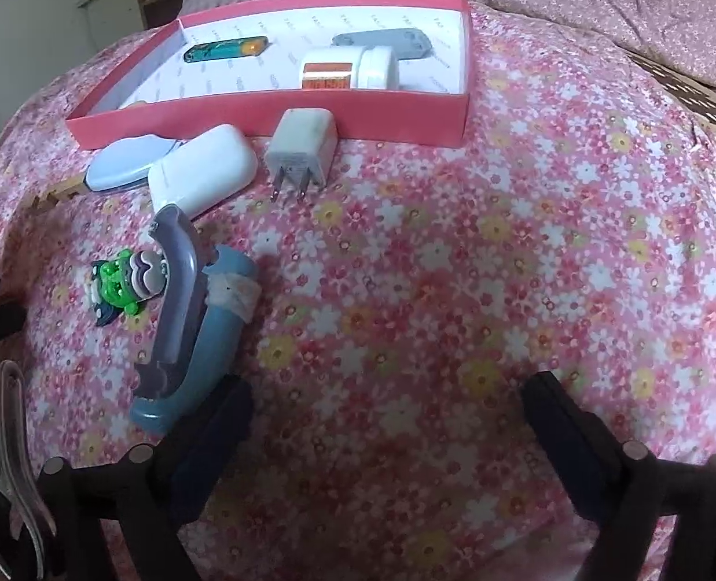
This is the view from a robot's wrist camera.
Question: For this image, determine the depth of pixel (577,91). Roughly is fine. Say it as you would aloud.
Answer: sixteen centimetres

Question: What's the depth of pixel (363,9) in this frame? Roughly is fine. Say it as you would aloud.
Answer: twenty-three centimetres

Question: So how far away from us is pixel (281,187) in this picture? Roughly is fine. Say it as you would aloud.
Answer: sixteen centimetres

